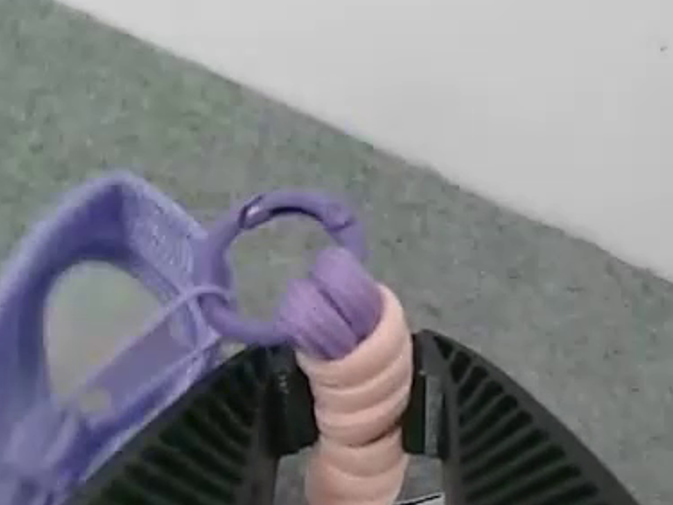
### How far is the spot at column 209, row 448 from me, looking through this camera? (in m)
The depth is 0.101 metres.

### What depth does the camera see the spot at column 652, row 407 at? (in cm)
The spot at column 652, row 407 sits about 41.0 centimetres away.

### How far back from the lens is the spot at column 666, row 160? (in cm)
Roughly 42.9 centimetres.

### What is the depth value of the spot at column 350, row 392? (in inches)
Somewhere near 4.2 inches.

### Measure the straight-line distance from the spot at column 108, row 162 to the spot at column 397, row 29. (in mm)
roughly 162 millimetres

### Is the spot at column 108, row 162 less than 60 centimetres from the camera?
Yep

